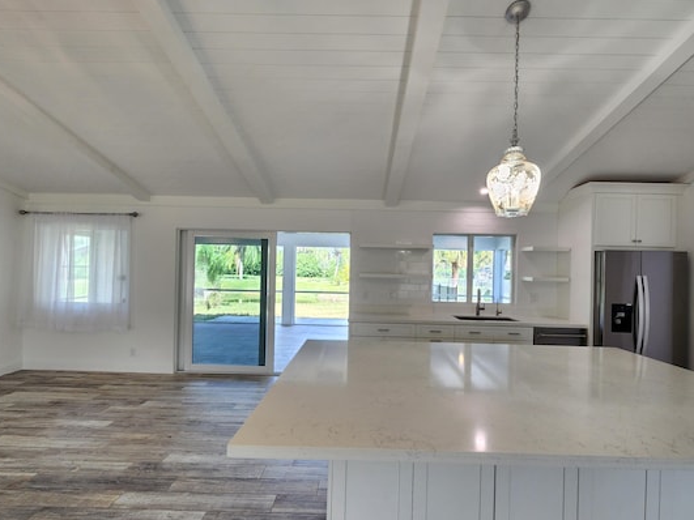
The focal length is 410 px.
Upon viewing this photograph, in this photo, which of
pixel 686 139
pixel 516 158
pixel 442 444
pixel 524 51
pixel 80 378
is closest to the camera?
pixel 442 444

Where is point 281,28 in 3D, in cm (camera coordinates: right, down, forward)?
(-38, -135, 246)

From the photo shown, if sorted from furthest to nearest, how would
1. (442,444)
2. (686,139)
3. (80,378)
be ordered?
(80,378), (686,139), (442,444)

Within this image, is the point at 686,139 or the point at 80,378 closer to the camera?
the point at 686,139

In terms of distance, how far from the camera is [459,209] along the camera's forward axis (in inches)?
193

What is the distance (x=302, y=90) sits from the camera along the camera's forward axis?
299 centimetres

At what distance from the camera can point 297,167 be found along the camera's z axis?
13.8 feet

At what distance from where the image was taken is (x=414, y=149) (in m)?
3.77

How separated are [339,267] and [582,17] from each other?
798 cm

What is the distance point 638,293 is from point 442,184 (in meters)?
2.15

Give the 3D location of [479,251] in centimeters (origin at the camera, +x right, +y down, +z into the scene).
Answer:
(162, -10, 503)

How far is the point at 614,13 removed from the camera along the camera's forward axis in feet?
7.53

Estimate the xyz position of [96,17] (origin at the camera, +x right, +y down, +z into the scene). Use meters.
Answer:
(-1.43, -1.38, 2.44)

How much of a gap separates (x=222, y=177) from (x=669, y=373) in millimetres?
4117

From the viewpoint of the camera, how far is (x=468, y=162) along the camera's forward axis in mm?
3971

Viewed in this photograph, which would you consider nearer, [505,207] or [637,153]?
[505,207]

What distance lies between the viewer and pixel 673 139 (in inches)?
138

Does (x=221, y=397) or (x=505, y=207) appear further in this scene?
(x=221, y=397)

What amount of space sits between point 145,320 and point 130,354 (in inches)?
18.4

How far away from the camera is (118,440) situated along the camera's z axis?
3084 mm

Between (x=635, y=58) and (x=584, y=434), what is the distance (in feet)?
8.48

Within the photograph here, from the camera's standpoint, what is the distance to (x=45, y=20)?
2.48 meters

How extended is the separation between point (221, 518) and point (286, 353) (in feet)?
14.3
